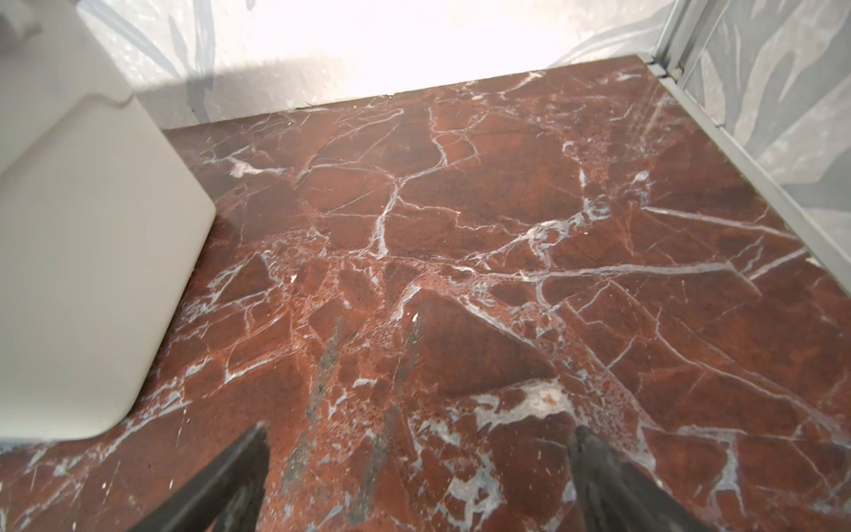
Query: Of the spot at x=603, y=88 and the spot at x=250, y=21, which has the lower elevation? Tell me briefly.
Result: It's the spot at x=603, y=88.
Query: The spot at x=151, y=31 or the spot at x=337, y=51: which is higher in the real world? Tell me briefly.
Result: The spot at x=151, y=31 is higher.
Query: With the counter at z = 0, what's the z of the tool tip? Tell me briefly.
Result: The drop is 0.075 meters.
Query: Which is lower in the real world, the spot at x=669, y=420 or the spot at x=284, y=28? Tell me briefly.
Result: The spot at x=669, y=420 is lower.
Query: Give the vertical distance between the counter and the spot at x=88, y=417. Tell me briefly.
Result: It's 0.021 meters up.
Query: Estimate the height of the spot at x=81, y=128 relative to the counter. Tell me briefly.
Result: Its height is 0.108 meters.
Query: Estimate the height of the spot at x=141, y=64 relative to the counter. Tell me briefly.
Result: Its height is 0.055 meters.
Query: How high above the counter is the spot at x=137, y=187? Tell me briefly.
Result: Its height is 0.066 meters.
